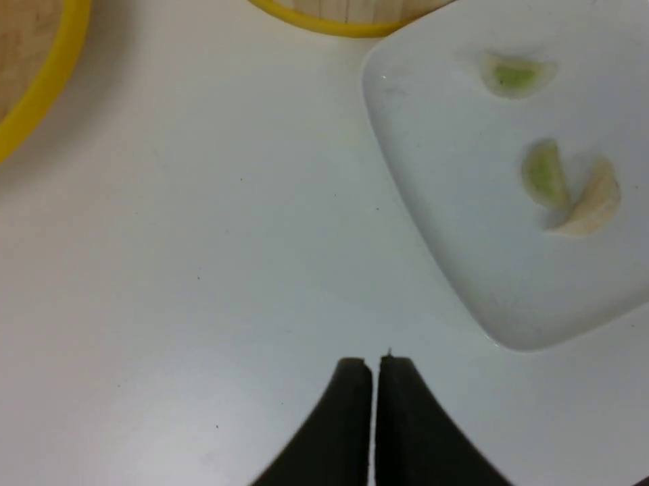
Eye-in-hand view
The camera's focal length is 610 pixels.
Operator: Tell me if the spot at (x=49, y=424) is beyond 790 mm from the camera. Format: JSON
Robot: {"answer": false}
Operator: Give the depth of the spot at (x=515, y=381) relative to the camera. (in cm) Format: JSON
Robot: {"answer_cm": 39.3}
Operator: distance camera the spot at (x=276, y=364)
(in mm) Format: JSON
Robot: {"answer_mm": 393}
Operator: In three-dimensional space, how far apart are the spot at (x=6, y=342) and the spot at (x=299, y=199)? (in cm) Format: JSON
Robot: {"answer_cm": 20.3}
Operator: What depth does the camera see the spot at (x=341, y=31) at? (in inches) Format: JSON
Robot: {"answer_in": 16.4}
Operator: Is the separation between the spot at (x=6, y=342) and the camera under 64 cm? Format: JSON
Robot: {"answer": true}
